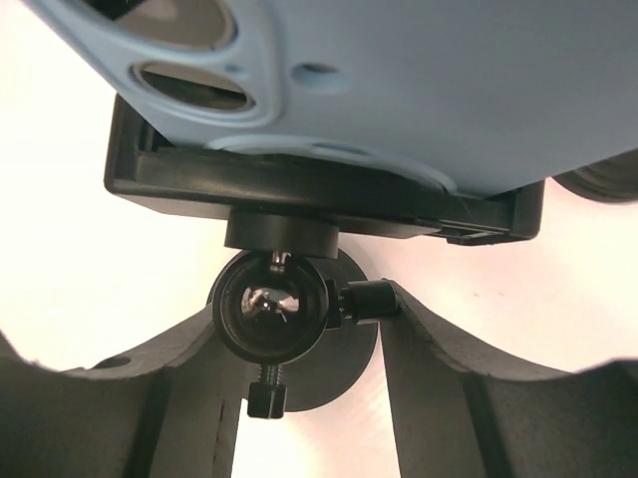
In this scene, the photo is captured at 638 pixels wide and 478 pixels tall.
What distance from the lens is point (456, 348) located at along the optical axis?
0.083 metres

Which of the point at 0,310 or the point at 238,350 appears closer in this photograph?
the point at 238,350

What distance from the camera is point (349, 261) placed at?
26.0 cm

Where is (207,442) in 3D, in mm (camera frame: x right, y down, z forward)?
(-25, 44, 86)

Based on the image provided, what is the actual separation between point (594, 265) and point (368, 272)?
151 millimetres

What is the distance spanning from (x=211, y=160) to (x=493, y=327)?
233 millimetres

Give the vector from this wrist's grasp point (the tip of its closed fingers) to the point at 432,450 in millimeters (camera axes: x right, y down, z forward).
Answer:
(24, 25, -70)

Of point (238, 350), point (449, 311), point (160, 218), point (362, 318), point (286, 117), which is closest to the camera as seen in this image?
point (286, 117)

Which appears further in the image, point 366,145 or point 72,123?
point 72,123

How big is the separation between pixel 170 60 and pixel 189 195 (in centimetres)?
3.1

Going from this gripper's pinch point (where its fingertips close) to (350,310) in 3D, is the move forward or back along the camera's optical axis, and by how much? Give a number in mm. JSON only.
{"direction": "back", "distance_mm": 29}

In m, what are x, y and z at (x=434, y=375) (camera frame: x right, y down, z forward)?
(0.022, 0.026, 0.076)

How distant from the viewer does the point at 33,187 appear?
0.957 feet

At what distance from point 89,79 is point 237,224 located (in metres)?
0.295

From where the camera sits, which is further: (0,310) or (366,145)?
(0,310)

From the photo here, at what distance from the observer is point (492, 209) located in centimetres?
9.2

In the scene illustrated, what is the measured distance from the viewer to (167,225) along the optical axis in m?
0.280

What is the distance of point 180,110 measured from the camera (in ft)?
0.215

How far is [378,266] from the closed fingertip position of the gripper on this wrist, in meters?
0.123

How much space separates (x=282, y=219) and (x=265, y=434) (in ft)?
0.695

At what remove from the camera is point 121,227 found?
0.926 feet

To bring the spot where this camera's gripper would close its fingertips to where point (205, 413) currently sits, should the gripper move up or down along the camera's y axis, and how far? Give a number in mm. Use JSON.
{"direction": "down", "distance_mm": 20}

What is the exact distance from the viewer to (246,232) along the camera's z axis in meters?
0.090

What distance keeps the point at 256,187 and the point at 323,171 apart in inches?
0.57

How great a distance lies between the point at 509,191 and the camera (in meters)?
0.092

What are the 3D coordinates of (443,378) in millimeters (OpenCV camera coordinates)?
(23, 25, 71)

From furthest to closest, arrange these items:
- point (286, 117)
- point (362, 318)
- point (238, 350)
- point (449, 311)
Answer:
point (449, 311)
point (362, 318)
point (238, 350)
point (286, 117)
